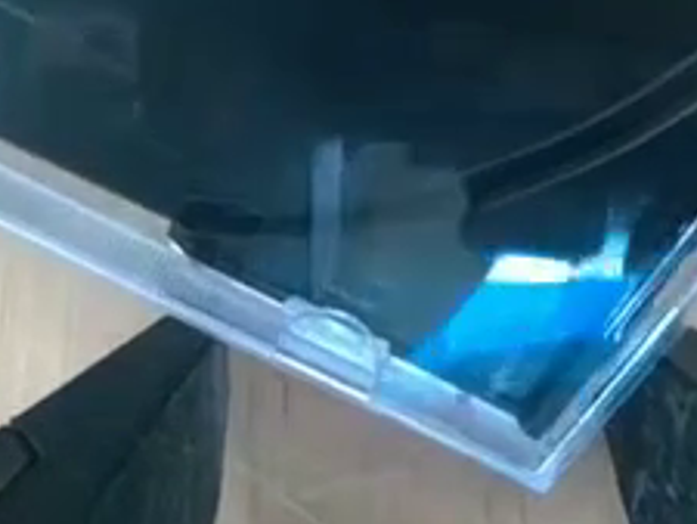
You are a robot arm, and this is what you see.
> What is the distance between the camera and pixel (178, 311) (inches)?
Pixel (178, 311) is at a depth of 4.0 in.
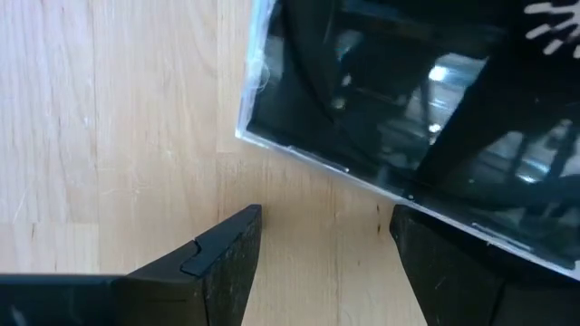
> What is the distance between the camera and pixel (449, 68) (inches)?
Pixel (449, 68) is at a depth of 3.9 in.
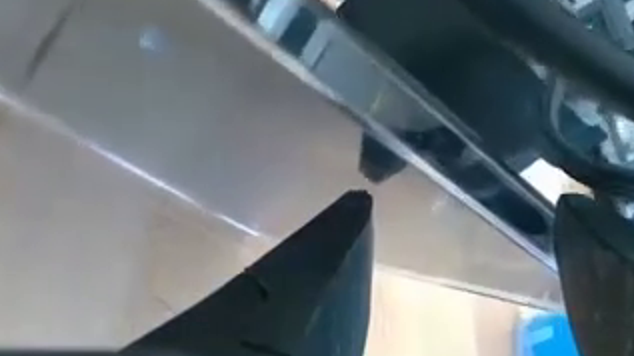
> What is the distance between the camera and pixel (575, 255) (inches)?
Pixel (575, 255) is at a depth of 3.7 in.
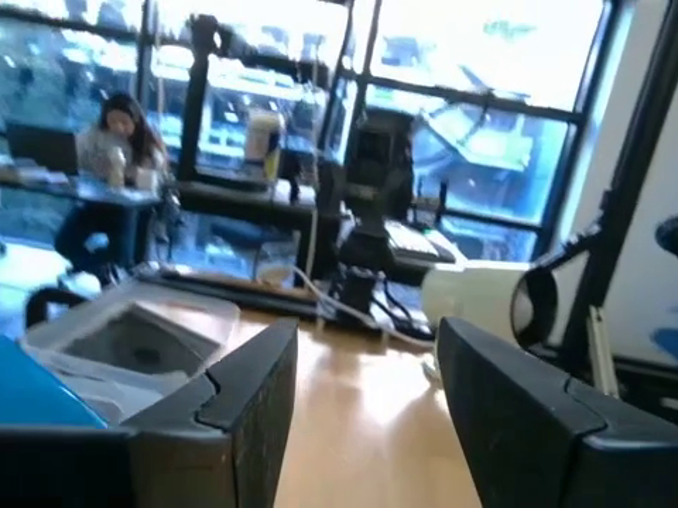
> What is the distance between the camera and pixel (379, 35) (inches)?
Pixel (379, 35) is at a depth of 123.2 in.
